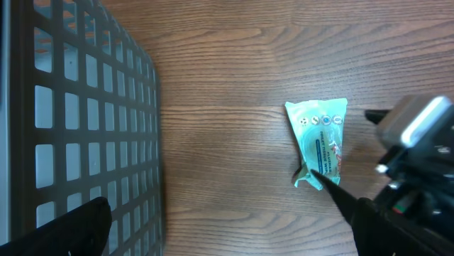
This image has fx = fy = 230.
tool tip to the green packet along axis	241mm
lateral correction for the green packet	129mm to the right
